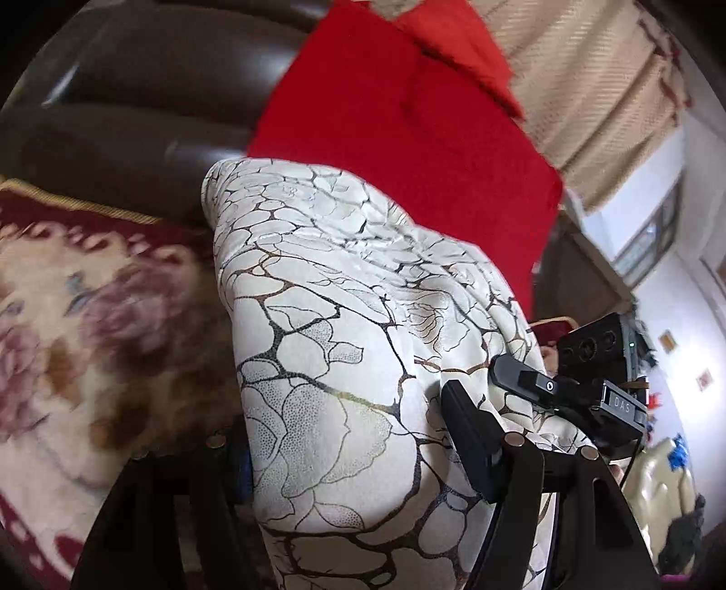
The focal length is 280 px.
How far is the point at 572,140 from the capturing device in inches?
30.04

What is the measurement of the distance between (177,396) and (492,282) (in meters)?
0.260

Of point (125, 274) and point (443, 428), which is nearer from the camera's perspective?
point (443, 428)

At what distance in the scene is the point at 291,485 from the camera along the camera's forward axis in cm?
8.3

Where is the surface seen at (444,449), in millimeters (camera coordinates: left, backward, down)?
(-34, -101, 56)

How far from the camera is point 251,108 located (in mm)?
333

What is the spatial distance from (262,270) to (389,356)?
7.4 centimetres

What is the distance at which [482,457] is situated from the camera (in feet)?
0.243

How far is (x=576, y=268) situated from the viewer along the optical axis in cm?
91.5

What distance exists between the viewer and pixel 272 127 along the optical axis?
1.139 ft

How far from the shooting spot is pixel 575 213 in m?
0.836

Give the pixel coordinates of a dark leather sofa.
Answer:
(136, 100)

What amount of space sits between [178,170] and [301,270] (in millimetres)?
333

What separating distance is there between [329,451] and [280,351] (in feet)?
0.141

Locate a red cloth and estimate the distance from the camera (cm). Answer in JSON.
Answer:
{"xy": [409, 136], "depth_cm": 48.2}

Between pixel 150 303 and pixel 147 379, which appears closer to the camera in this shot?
pixel 147 379

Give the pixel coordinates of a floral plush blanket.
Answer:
[91,327]

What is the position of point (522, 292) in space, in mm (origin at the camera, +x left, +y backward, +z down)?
(-516, -790, -64)

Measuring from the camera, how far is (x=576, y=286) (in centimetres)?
92.0
